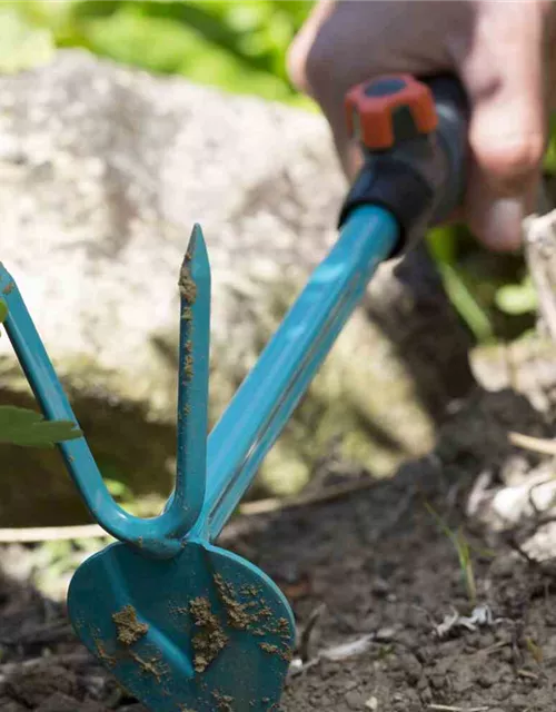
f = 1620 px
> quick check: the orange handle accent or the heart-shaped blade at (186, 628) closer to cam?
The heart-shaped blade.
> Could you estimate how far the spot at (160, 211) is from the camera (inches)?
Around 31.6in.
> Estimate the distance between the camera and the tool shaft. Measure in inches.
Around 22.5in.
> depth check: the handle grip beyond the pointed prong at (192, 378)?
Yes.
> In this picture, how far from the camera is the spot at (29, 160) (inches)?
Around 30.8in.
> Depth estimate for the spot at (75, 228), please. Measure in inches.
Around 29.8in.
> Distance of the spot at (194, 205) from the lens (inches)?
Around 32.2in.
